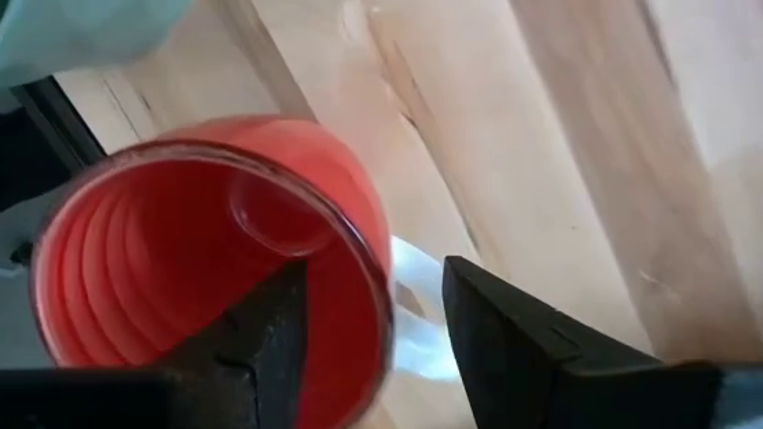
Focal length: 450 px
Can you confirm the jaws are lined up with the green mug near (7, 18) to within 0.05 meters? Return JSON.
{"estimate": false}

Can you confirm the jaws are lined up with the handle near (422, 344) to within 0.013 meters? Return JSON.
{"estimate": false}

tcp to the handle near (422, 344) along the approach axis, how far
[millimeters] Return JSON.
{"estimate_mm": 7}

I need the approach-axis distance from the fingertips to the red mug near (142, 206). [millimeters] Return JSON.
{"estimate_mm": 23}

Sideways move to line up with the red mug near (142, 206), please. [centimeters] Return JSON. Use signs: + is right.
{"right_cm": -6.7}

